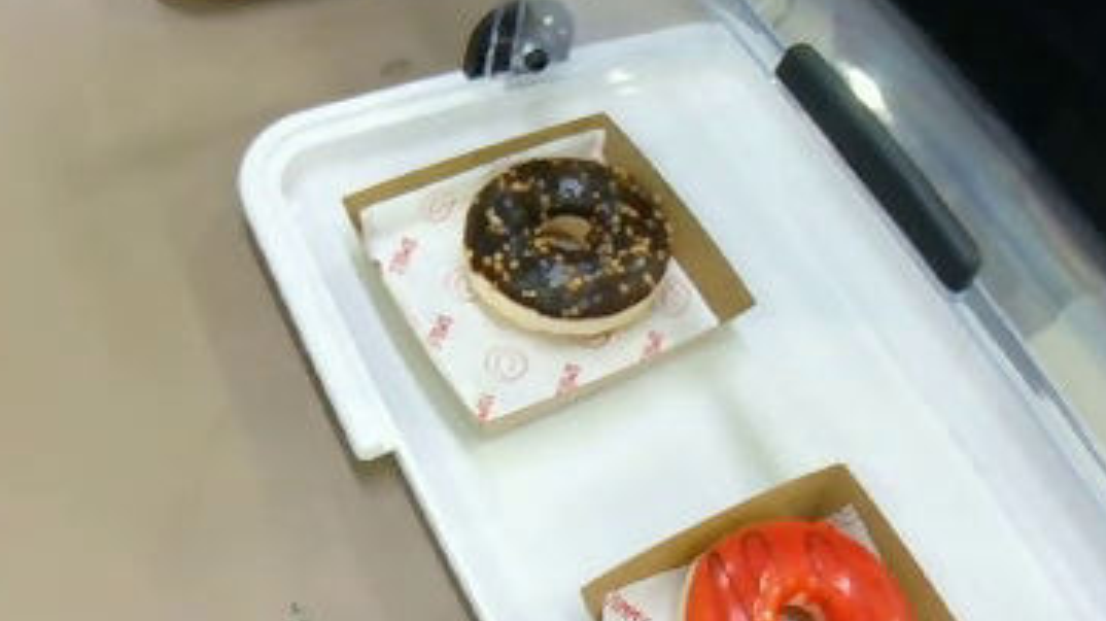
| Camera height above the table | 16 in |
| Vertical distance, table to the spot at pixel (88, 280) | 0 in |
